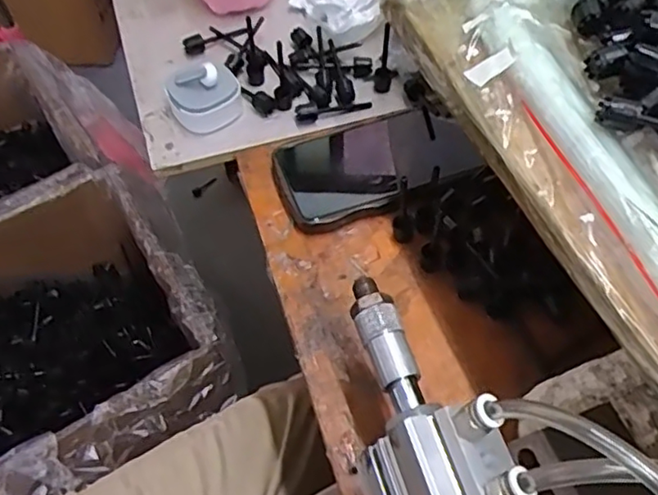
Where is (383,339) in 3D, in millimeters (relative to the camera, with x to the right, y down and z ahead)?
(28, 47, 315)

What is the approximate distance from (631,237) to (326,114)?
0.968 ft

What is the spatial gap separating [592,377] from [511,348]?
64 millimetres

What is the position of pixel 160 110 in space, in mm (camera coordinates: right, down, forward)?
(-138, -112, 505)

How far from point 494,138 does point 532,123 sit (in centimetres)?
1.9

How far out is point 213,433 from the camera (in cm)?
53.1

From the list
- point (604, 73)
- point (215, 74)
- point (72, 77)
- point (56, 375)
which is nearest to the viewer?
point (604, 73)

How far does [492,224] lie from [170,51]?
32.5 centimetres

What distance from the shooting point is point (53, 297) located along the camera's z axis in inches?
33.89

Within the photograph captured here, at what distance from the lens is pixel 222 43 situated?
1.788 feet

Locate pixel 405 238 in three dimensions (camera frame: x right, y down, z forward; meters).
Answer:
(0.053, -0.007, 0.431)

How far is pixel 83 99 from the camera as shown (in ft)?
3.448

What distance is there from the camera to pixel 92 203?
83.0 cm

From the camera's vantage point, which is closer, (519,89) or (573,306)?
(519,89)

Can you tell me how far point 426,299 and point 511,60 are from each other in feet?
0.532

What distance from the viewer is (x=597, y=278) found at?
25.5 centimetres

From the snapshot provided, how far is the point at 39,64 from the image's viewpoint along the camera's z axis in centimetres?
96.9

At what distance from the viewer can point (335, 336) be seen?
395mm

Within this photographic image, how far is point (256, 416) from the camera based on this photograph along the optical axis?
0.542m

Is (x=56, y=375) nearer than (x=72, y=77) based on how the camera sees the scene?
Yes

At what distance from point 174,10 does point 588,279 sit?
0.477 m

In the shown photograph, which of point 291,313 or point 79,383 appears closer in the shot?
point 291,313

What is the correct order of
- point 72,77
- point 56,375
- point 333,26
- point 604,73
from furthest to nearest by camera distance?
point 72,77
point 56,375
point 333,26
point 604,73
